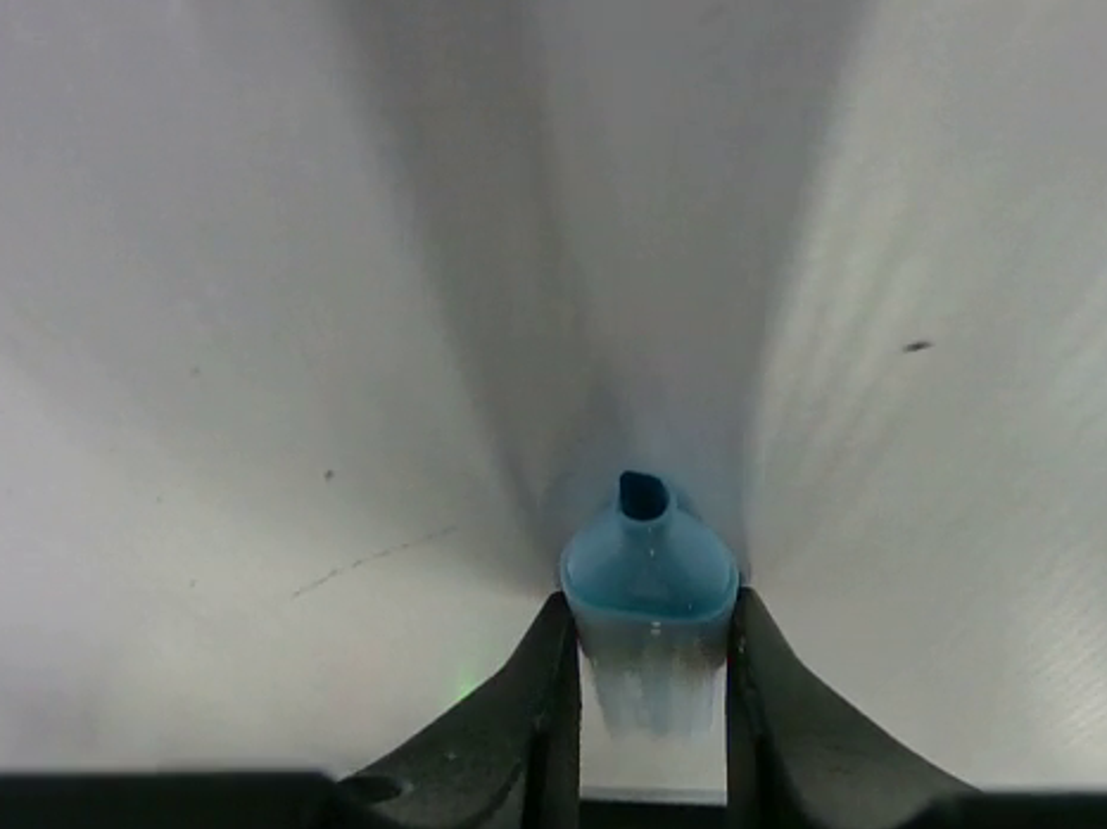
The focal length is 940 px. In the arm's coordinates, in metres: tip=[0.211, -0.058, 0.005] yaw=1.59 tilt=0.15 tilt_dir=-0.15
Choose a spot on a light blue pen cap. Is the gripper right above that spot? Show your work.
Light blue pen cap: at (647, 566)
Where the gripper would land: (654, 607)
Error right in the picture: about -0.001 m
Error up in the picture: about 0.023 m
Picture right, in the arm's axes = (cos(yaw), sin(yaw)) = (cos(1.59), sin(1.59)) = (-0.019, 1.000)
Picture up, in the arm's axes = (-sin(yaw), cos(yaw)) = (-1.000, -0.019)
Move = error right * picture right + error up * picture up = -0.001 * (-0.019, 1.000) + 0.023 * (-1.000, -0.019) = (-0.023, -0.001) m
Goal = tip + move = (0.211, -0.058) + (-0.023, -0.001) = (0.188, -0.059) m
Distance to move = sqrt((-0.023)^2 + (-0.001)^2) = 0.023 m
Lined up (within 0.02 m)? 0.023 >= 0.02, so no
